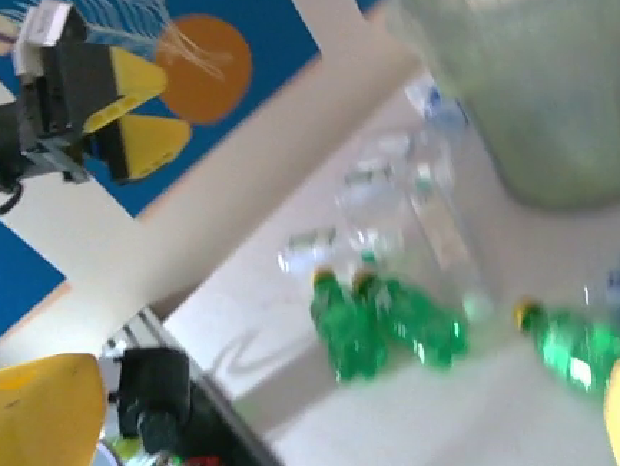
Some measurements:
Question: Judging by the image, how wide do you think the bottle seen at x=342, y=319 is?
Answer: 0.066m

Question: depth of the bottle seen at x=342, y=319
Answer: 0.610m

